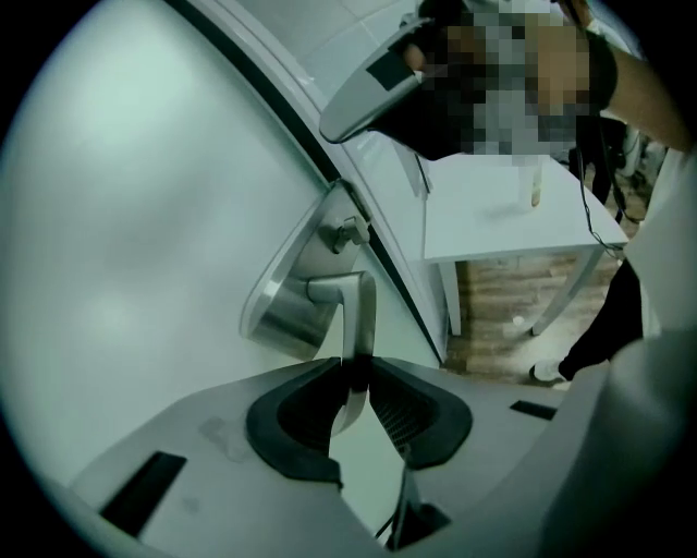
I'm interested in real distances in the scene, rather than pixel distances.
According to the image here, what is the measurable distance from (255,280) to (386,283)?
0.230 meters

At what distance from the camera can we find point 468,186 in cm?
47.6

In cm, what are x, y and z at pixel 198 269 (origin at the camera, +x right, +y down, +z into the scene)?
(-10.3, -0.5, 8.7)

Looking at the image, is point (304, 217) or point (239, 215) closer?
point (239, 215)

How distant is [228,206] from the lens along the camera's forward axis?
101 mm

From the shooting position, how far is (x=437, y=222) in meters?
0.466

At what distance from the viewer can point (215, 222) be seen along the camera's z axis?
95mm

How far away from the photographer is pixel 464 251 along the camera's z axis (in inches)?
14.84

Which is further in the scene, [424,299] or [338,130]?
[424,299]

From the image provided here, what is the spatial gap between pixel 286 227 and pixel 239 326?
0.095 m

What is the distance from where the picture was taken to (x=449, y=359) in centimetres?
79.4

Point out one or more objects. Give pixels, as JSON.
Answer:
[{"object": "handle", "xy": [353, 312]}]

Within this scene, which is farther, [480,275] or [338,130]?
[480,275]

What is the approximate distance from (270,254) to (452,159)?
945 millimetres

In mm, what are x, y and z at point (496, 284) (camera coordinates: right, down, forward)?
(958, 49, 878)

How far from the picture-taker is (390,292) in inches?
12.48

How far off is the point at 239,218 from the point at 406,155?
1.952 feet

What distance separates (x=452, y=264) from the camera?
45.4 cm
